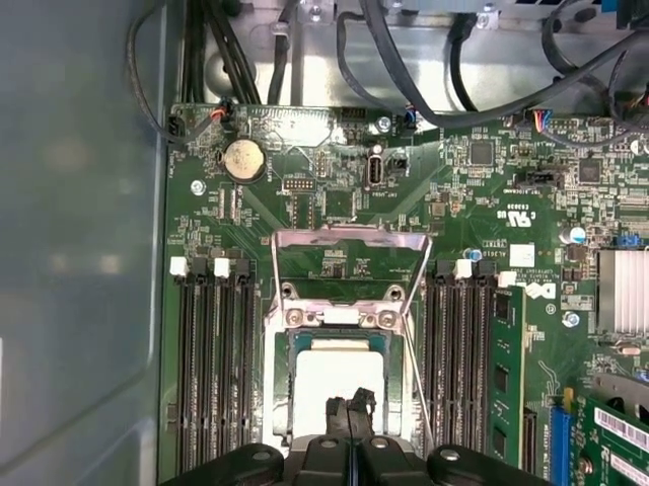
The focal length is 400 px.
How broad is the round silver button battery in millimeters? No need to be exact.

22 mm.

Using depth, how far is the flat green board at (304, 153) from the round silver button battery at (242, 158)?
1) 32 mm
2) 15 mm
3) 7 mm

1

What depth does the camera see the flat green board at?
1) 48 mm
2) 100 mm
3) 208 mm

3

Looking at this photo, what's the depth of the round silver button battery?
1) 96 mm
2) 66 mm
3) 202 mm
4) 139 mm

3

